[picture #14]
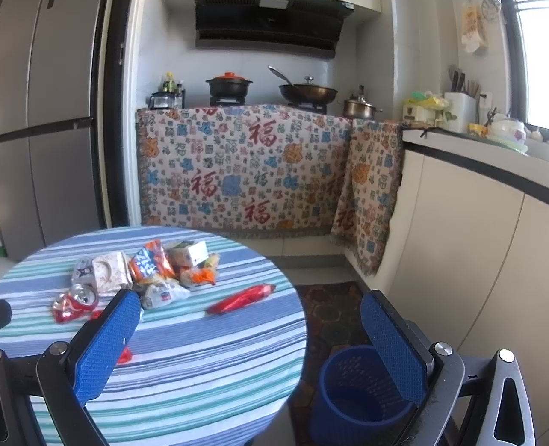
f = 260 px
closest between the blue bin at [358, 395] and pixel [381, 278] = blue bin at [358, 395]
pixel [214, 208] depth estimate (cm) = 116.1
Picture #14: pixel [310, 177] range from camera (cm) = 117.5
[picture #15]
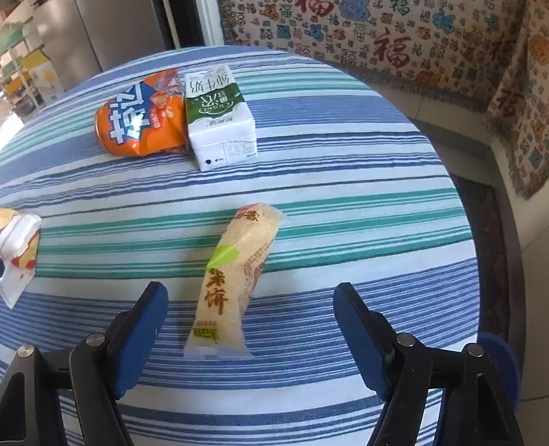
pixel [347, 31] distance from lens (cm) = 60.3
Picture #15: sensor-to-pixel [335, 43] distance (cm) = 65.0
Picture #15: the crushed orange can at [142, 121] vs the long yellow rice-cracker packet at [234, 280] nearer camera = long yellow rice-cracker packet
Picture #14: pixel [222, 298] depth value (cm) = 46.2
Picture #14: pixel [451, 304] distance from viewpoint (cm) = 61.8
